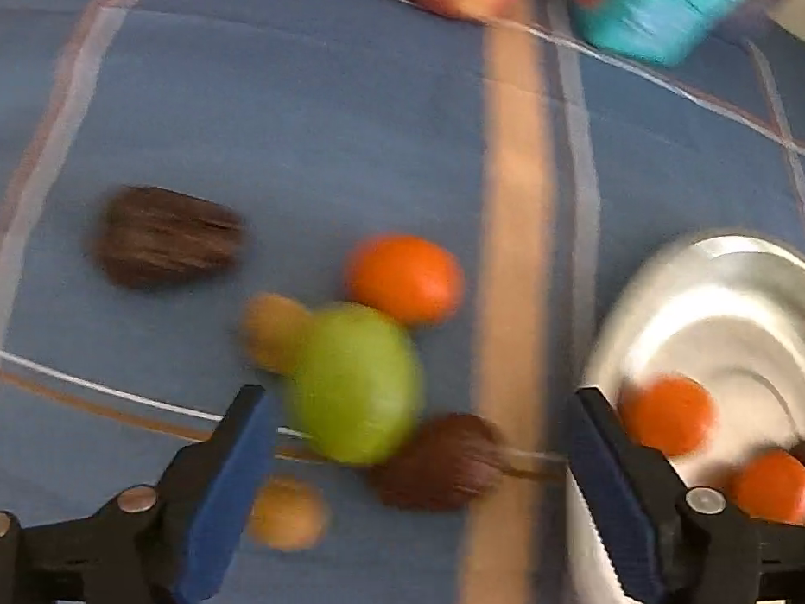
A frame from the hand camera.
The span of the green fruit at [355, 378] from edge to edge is 0.040 metres.
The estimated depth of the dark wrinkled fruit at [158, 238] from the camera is 0.162 metres.
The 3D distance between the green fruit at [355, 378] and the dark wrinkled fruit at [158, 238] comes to 0.080 metres.
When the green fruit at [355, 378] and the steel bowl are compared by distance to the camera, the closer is the green fruit.
